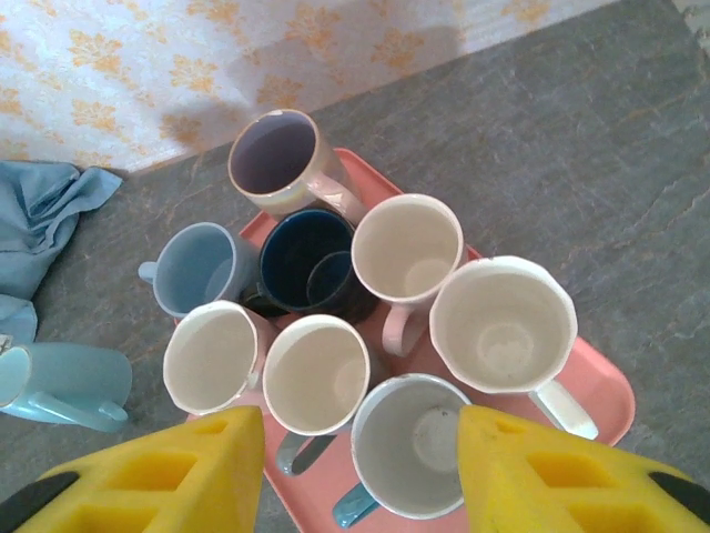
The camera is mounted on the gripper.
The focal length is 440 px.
- From the wrist camera view, how far is the white mug seen at x=217, y=347 from the fingertips?
- 0.274 meters
- Determine how far the end effector tips are from the pink tray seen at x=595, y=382.
- 0.300 meters
- Where is the pale mug seen at x=284, y=166 left-right relative to the gripper fingers, and how far?
- Left 0.069 meters
- Quick check: fingertips to the pale mug seen at x=284, y=166, along the approach axis, how far?
- 0.329 meters
